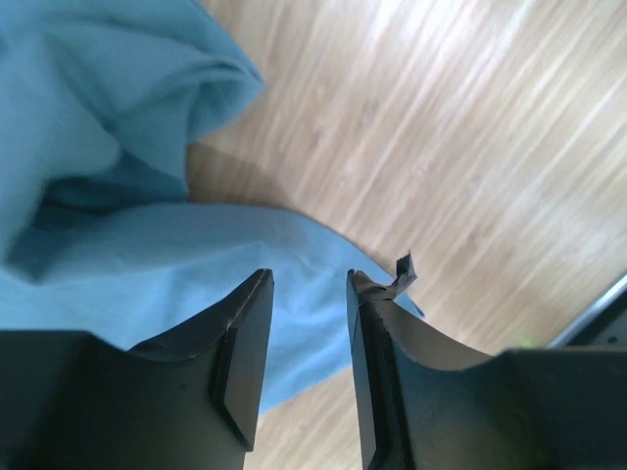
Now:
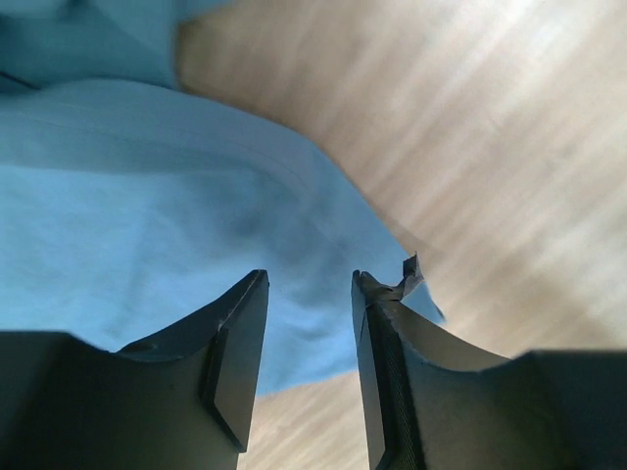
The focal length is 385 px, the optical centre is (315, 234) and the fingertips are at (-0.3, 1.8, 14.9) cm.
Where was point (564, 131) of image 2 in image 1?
[472, 166]
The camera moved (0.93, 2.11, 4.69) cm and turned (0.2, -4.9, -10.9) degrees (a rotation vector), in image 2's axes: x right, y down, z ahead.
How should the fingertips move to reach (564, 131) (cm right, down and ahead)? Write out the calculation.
In image 1: (472, 166)
Lens distortion: small
Without the rotation = (472, 166) rotated by (-0.2, 4.9, 10.9) degrees = (522, 200)
Disparity in y = 200 - 131 = 69 px
Pixels from centre = 200 - 234 = -34 px
Depth = (focal length · move down - pixels from centre · move ahead) / disparity = (385 · 2.11 - (-34) · 4.69) / 69 = (812.35 - (-159.46)) / 69 = 971.81 / 69 = 14.1 cm
Right of the camera ≈ 9.3 cm
Down from the camera ≈ -3.8 cm
Offset = (right, down, depth) - fingertips = (9.3, -3.8, 14.1) - (-0.3, 1.8, 14.9) = (9.6, -5.6, -0.8) cm
Between the fingers? no
